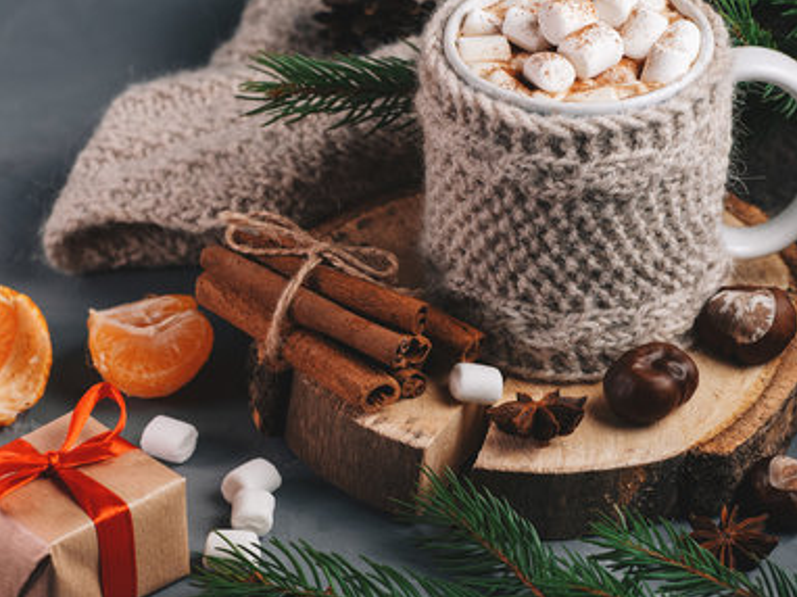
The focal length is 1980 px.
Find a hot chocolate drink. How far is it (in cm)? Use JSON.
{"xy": [581, 38], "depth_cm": 56.4}
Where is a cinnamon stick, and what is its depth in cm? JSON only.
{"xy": [316, 309], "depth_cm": 60.6}
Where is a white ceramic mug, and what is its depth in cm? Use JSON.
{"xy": [741, 69], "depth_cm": 58.1}
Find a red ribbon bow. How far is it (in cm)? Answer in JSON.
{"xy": [71, 483], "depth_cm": 56.5}
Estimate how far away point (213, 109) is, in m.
0.718
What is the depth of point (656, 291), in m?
0.590
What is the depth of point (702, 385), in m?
0.600
